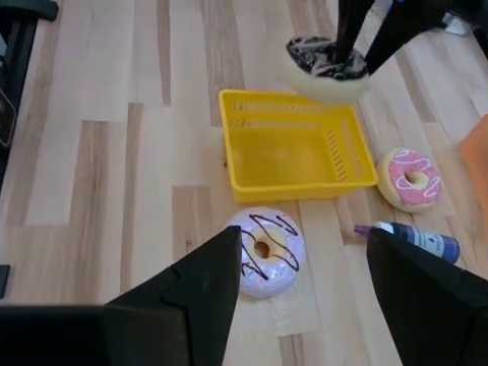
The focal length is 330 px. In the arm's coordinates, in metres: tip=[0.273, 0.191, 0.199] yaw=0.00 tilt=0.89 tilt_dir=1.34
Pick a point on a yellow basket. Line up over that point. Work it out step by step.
Yellow basket: pixel (296, 147)
Where the gripper would land: (220, 318)
Offset right in the picture ≈ 0.075 m
Offset up in the picture ≈ 0.195 m
Picture right, in the arm's axes = (cos(yaw), sin(yaw)) = (cos(0.00), sin(0.00)) = (1.000, 0.000)
Picture up, in the arm's axes = (-sin(yaw), cos(yaw)) = (0.000, 1.000)
Move = offset right × picture right + offset up × picture up = 0.075 × (1.000, 0.000) + 0.195 × (0.000, 1.000) = (0.075, 0.195) m
Target = tip + move = (0.273, 0.191) + (0.075, 0.195) = (0.348, 0.386) m
Distance to move = √(0.075² + 0.195²) = 0.209 m
Lined up before moving (within 0.02 m)? 0.209 ≥ 0.02, so no
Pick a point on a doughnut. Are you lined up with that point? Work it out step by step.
Doughnut: pixel (272, 254)
Where the gripper would land: (220, 318)
Offset right in the picture ≈ 0.041 m
Offset up in the picture ≈ 0.055 m
Picture right, in the arm's axes = (cos(yaw), sin(yaw)) = (cos(0.00), sin(0.00)) = (1.000, 0.000)
Picture up, in the arm's axes = (-sin(yaw), cos(yaw)) = (0.000, 1.000)
Move = offset right × picture right + offset up × picture up = 0.041 × (1.000, 0.000) + 0.055 × (0.000, 1.000) = (0.041, 0.055) m
Target = tip + move = (0.273, 0.191) + (0.041, 0.055) = (0.314, 0.246) m
Distance to move = √(0.041² + 0.055²) = 0.069 m
Lined up (within 0.02 m)? 0.069 ≥ 0.02, so no
